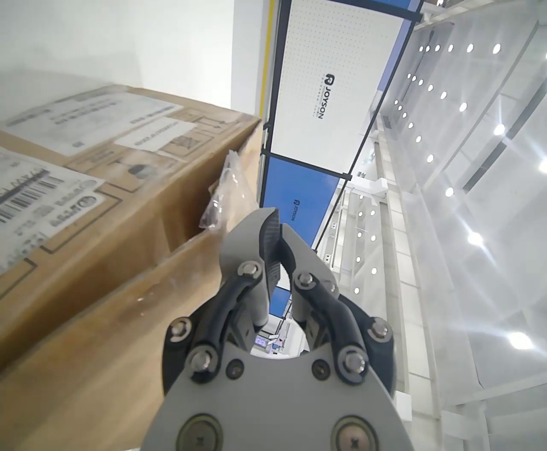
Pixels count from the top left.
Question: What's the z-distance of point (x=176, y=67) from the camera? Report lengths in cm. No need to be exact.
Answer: about 26 cm

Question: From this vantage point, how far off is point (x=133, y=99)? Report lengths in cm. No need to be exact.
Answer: about 17 cm

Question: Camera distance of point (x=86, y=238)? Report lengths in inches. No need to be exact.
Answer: about 3 in

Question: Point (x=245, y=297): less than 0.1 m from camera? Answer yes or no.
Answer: yes

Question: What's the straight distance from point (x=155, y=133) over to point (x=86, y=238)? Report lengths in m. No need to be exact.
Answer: about 0.09 m

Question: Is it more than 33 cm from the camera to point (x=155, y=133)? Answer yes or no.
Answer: no

